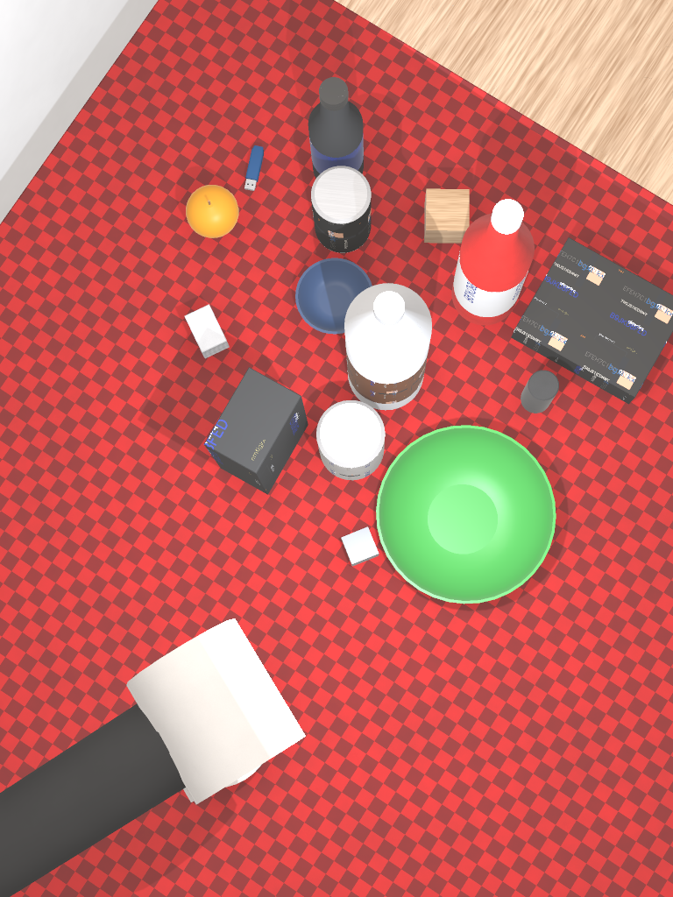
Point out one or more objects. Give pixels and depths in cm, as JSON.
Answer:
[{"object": "cube", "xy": [359, 546], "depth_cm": 166.2}, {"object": "block", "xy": [446, 215], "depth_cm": 170.0}]

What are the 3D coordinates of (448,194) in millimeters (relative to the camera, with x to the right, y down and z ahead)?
(128, -291, 1704)

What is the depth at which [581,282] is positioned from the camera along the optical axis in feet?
5.545

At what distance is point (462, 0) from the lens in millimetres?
2711

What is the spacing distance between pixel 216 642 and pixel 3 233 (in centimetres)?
85.7

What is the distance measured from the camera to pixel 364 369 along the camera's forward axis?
5.008 ft

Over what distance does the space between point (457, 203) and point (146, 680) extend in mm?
828

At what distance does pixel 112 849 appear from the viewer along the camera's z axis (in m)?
1.649

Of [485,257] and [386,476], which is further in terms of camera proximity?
[386,476]

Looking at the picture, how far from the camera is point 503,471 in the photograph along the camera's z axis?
5.536 feet

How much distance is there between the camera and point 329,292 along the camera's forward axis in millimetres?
1736

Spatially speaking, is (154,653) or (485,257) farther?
(154,653)

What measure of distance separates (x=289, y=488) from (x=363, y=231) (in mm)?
304

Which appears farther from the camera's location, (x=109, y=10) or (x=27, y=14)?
(x=109, y=10)

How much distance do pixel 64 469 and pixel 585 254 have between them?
0.645 metres

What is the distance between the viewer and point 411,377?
1569 millimetres

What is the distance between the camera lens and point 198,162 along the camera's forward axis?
1.768 m

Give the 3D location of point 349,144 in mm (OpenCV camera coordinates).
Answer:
(14, -331, 1619)
